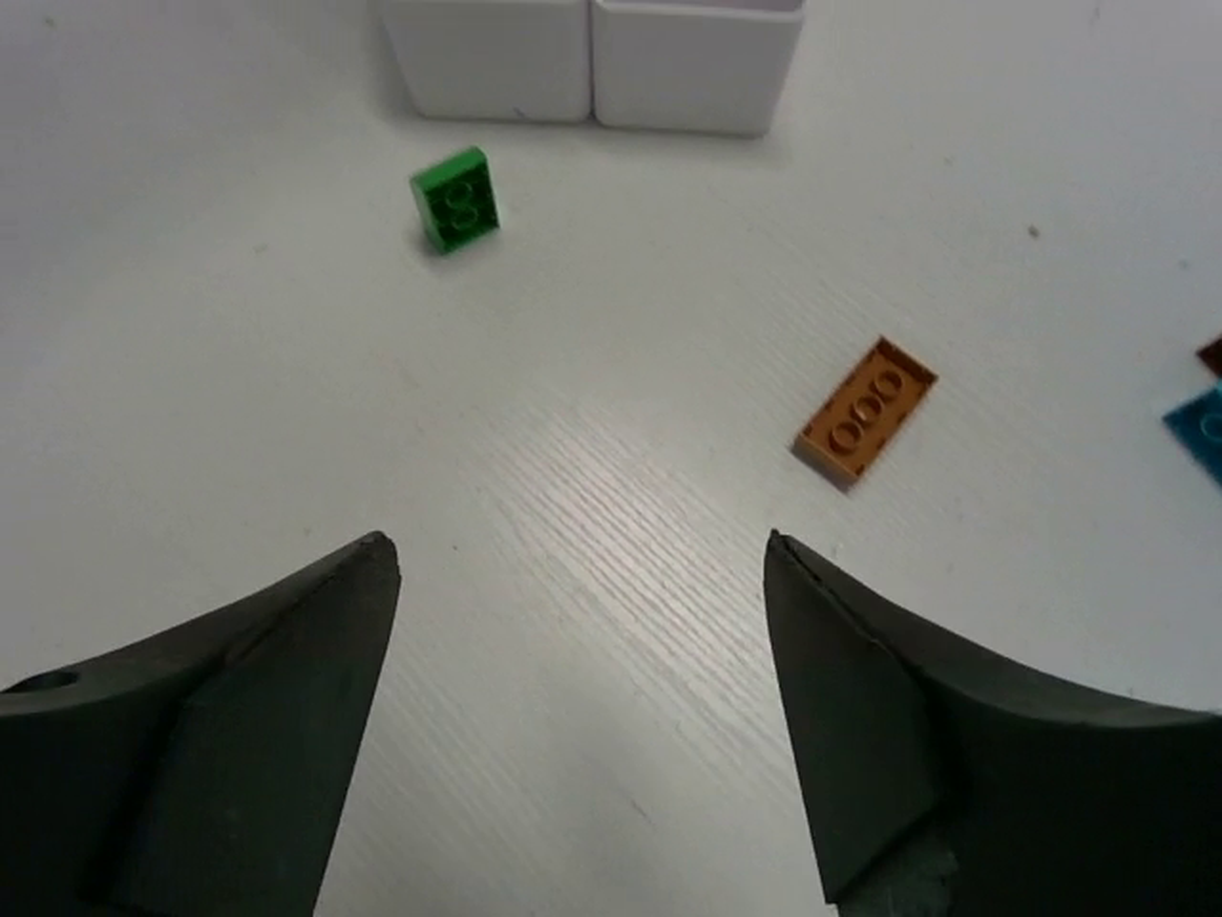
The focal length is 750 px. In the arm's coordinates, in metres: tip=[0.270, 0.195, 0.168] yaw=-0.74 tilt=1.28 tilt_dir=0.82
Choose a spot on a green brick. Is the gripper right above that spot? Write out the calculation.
Green brick: at (455, 201)
Where the gripper would land: (584, 663)
Offset right in the picture: about -0.062 m
Offset up in the picture: about 0.195 m
Picture right, in the arm's axes = (cos(yaw), sin(yaw)) = (cos(-0.74), sin(-0.74)) = (0.738, -0.674)
Picture up, in the arm's axes = (-sin(yaw), cos(yaw)) = (0.674, 0.738)
Move = offset right * picture right + offset up * picture up = -0.062 * (0.738, -0.674) + 0.195 * (0.674, 0.738) = (0.086, 0.186) m
Goal = tip + move = (0.270, 0.195) + (0.086, 0.186) = (0.356, 0.381) m
Distance to move = sqrt(0.086^2 + 0.186^2) = 0.205 m
Lined up (within 0.02 m)? 0.205 >= 0.02, so no
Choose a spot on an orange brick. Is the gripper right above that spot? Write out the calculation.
Orange brick: at (842, 440)
Where the gripper would land: (584, 663)
Offset right in the picture: about 0.109 m
Offset up in the picture: about 0.093 m
Picture right, in the arm's axes = (cos(yaw), sin(yaw)) = (cos(-0.74), sin(-0.74)) = (0.738, -0.674)
Picture up, in the arm's axes = (-sin(yaw), cos(yaw)) = (0.674, 0.738)
Move = offset right * picture right + offset up * picture up = 0.109 * (0.738, -0.674) + 0.093 * (0.674, 0.738) = (0.143, -0.005) m
Goal = tip + move = (0.270, 0.195) + (0.143, -0.005) = (0.413, 0.190) m
Distance to move = sqrt(0.143^2 + (-0.005)^2) = 0.143 m
Lined up (within 0.02 m)? 0.143 >= 0.02, so no
